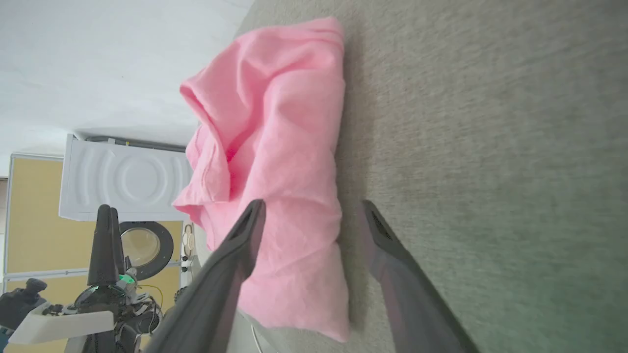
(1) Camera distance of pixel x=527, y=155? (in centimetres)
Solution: Around 7.7 cm.
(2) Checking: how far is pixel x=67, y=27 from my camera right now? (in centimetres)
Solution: Around 54.0 cm.
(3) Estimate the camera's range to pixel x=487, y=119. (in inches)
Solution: Around 3.4 in.
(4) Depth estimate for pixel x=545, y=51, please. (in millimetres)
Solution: Around 74 mm.
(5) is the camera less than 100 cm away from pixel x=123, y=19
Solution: Yes.
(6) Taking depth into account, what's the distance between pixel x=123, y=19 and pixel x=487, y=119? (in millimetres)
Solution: Around 744 mm.
